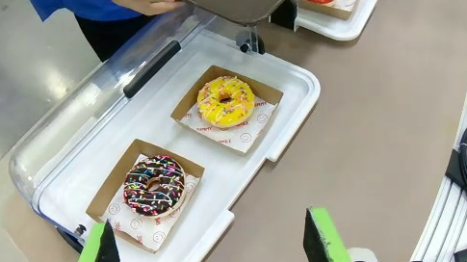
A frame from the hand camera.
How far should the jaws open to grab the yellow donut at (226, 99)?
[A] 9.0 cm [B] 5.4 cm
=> A
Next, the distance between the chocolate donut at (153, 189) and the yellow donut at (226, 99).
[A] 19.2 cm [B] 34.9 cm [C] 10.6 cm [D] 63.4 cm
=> A
